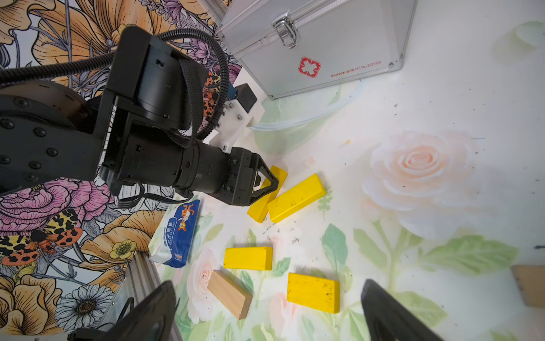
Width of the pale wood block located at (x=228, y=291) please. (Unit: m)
0.036 m or so.
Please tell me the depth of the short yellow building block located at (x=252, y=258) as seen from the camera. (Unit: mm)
290 mm from the camera.
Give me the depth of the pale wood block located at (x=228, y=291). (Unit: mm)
Around 296 mm.
